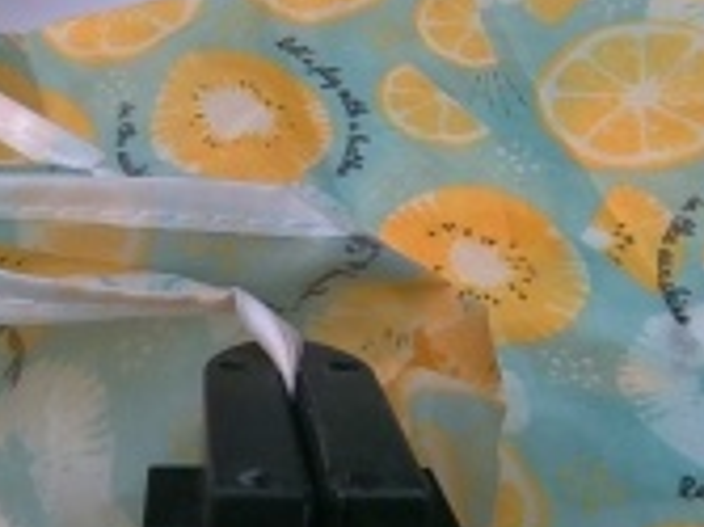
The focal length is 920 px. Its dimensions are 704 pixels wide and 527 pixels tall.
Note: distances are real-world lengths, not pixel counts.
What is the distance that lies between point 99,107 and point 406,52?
8.5 cm

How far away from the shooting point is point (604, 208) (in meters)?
0.231

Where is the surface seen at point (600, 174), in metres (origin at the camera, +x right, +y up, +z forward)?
(0.058, 0.021, 0.237)

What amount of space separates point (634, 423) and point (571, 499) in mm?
23

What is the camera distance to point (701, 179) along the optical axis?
23.3cm

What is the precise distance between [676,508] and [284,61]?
5.81 inches

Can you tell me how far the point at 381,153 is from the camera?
0.241m

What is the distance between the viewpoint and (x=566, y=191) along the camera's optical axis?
23.4cm

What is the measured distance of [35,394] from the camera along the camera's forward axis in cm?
17.7

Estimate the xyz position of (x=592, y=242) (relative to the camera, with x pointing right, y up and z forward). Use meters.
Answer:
(0.054, 0.004, 0.225)

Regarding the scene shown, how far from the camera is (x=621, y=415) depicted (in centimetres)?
19.5

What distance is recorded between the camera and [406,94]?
252mm

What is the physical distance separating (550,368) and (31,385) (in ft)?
0.356

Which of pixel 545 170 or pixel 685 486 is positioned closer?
pixel 685 486

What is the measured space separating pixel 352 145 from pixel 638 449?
0.333 feet

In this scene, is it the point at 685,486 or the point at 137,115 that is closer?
the point at 685,486

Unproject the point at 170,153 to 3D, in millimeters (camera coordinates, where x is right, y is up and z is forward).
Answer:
(-47, 28, 236)

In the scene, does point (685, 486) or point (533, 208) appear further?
point (533, 208)

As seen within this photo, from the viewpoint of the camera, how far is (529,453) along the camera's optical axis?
18.8cm

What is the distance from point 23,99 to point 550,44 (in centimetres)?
14.2

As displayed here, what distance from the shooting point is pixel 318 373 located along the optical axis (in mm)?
99
